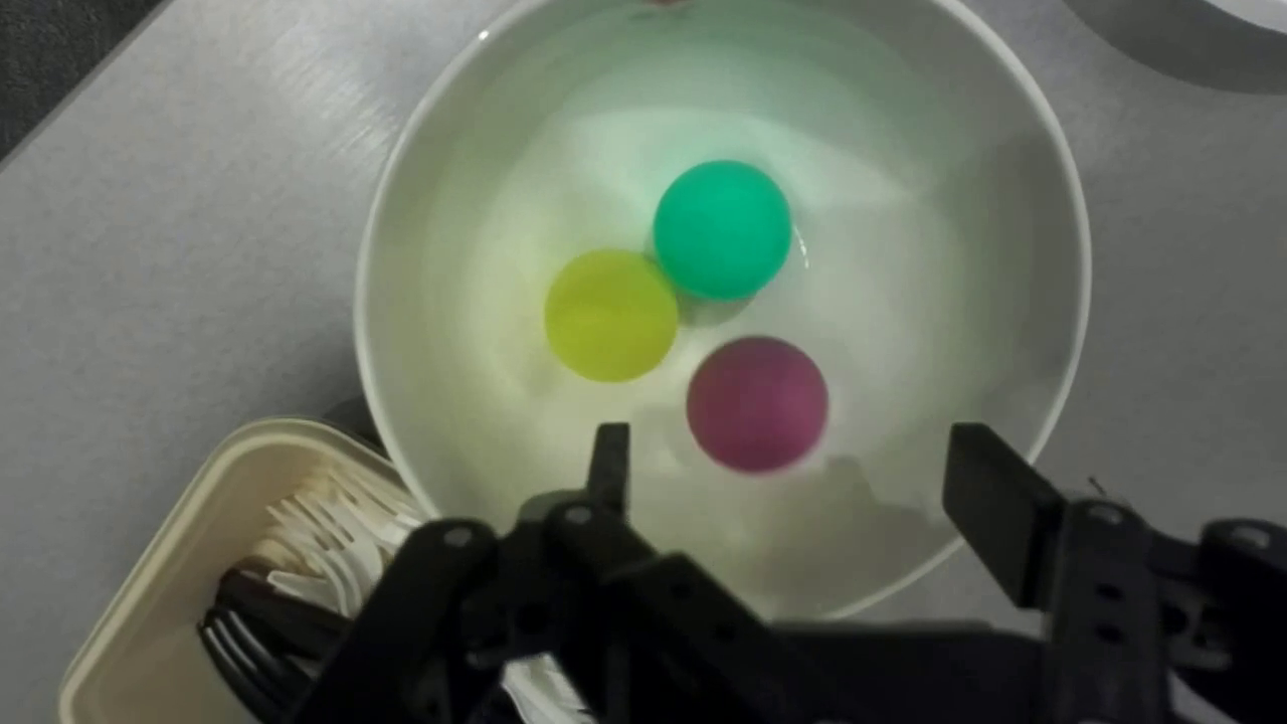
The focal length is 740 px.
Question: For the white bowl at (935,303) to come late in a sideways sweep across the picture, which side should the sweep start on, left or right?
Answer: Left.

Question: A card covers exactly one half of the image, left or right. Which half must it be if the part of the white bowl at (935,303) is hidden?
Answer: Right.

